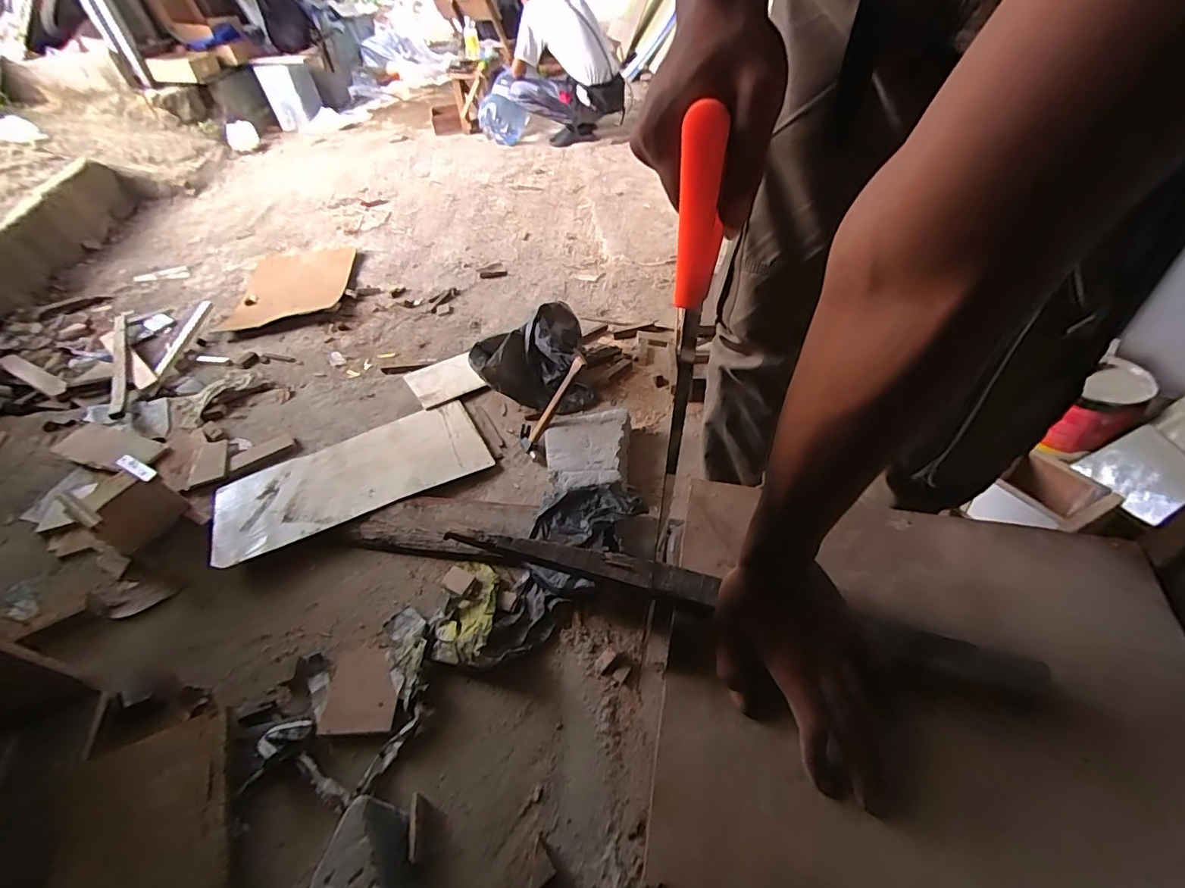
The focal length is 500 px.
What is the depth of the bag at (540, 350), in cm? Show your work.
Edge pixels: (468, 352), (578, 352)
Physical size across the line of sight ≈ 27.7 cm
Apparent size = 578 − 468 = 110 px
Depth = focal length × physical size / apparent size = 500 × 27.7 / 110 = 125.9 cm
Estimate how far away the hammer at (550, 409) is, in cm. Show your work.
Edge pixels: (579, 353), (525, 452)
Physical size across the line of sight ≈ 24.9 cm
Apparent size = √((579 − 525)² + (452 − 353)²) = 113 px
Depth = focal length × physical size / apparent size = 500 × 24.9 / 113 = 110.2 cm
